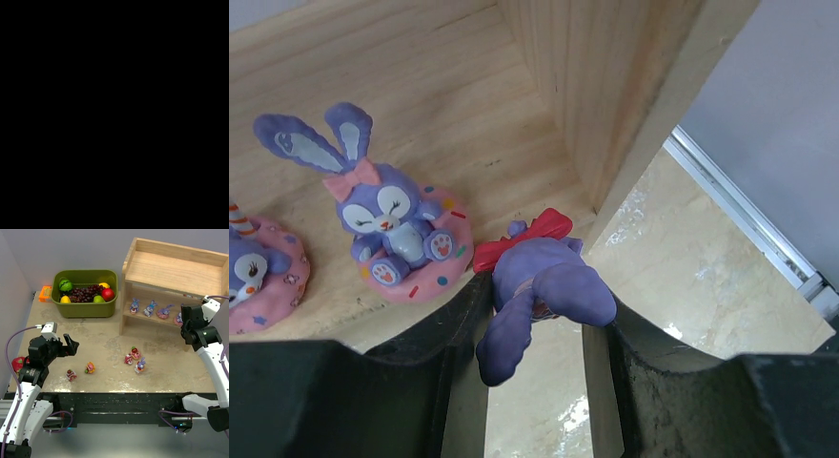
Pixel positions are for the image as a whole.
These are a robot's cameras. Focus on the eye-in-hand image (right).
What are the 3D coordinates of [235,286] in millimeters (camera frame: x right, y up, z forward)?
(-134, -23, 162)

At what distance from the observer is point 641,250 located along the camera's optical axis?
0.41 m

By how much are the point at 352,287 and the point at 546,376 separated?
253mm

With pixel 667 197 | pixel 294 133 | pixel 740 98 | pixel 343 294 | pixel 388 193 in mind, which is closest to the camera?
pixel 294 133

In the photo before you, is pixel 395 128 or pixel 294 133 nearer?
pixel 294 133

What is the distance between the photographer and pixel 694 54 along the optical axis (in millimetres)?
72

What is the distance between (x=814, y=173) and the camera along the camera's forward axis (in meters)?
0.36

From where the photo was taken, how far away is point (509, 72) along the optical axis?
8.59 inches

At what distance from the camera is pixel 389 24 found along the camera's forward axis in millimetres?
227

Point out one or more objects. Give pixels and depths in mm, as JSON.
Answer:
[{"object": "board", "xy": [420, 96], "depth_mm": 218}, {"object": "red bow", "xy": [548, 225], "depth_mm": 158}]

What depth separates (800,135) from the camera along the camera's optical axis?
0.34 metres

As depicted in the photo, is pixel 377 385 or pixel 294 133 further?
pixel 294 133

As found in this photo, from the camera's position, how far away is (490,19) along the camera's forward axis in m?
0.22

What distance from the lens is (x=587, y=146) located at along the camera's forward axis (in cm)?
16.1

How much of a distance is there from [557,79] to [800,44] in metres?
0.25

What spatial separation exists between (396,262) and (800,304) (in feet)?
1.36

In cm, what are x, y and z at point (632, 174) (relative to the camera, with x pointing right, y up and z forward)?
(3.5, 2.3, 14.5)

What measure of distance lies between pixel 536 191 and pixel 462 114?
2.49 inches
